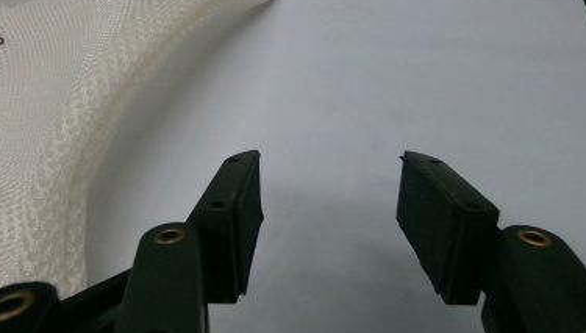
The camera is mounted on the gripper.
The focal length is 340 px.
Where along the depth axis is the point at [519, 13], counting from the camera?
The depth is 19 cm.
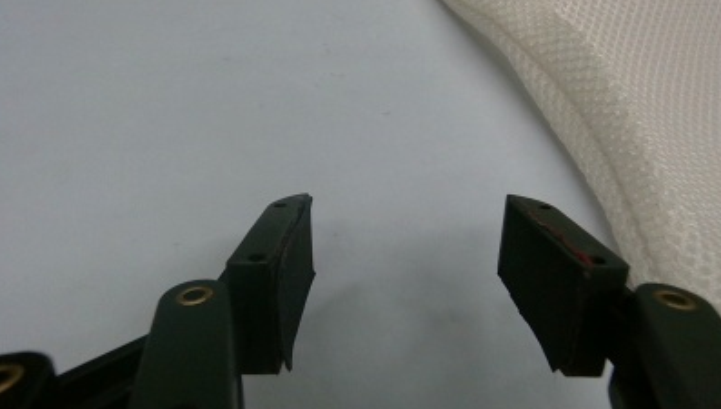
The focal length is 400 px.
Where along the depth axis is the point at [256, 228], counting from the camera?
The depth is 8 cm.
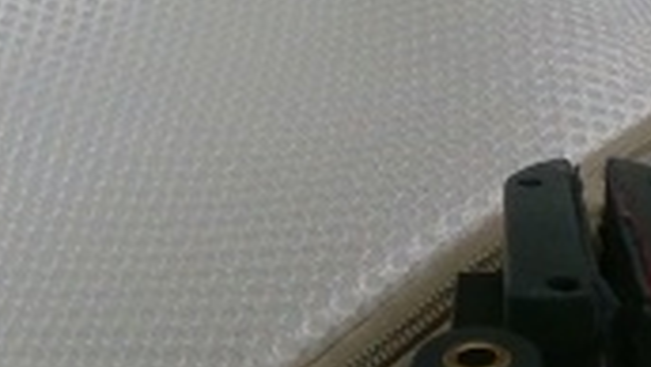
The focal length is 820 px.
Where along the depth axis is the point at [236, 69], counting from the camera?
The depth is 21 cm.
